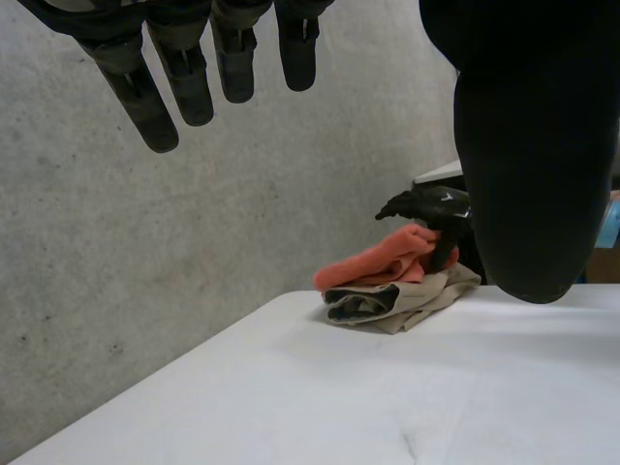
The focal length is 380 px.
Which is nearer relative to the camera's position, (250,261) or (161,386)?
(161,386)

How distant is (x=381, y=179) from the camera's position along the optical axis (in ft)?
4.910

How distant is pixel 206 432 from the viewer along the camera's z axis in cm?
46.5

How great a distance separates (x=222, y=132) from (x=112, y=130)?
25.7cm

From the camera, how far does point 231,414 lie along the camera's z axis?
1.613 feet

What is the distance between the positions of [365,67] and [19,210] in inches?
50.96

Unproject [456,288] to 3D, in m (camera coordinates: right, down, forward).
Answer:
(0.244, 0.088, 0.636)

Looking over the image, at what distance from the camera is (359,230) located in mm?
1332

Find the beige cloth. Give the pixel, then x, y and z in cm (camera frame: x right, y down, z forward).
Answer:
(412, 302), at (15.2, 10.1, 57.3)

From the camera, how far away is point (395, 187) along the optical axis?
5.234 ft

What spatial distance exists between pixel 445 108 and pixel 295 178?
5.100 feet

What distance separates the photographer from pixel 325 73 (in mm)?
1259

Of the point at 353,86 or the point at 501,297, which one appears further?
the point at 353,86

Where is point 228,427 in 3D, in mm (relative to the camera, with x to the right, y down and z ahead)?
(-102, 236, 465)

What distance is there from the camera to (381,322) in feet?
2.024

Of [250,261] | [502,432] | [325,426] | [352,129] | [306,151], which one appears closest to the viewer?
[502,432]

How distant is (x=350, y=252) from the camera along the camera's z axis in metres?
1.267

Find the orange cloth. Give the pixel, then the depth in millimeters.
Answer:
(372, 269), 619 millimeters

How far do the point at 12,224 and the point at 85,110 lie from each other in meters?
0.226
